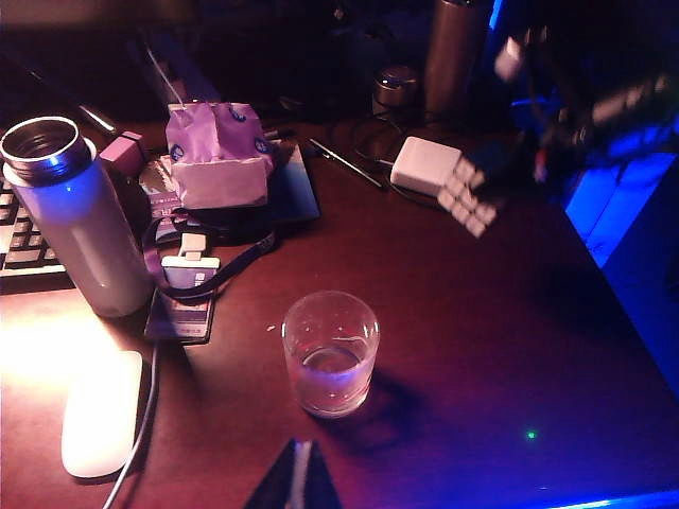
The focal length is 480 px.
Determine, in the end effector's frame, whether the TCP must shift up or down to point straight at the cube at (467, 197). down
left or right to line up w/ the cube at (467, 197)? right
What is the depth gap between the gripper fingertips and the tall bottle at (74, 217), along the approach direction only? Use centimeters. 28.5
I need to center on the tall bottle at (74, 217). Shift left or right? left
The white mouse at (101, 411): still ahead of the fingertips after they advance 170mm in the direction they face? yep
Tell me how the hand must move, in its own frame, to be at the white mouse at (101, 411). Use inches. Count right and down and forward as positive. [-8.1, 9.4, 9.1]
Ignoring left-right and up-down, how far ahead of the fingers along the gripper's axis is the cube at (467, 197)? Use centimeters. 35.9
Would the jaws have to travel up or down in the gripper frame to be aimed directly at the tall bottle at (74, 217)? down
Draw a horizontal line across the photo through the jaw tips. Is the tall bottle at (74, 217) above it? yep
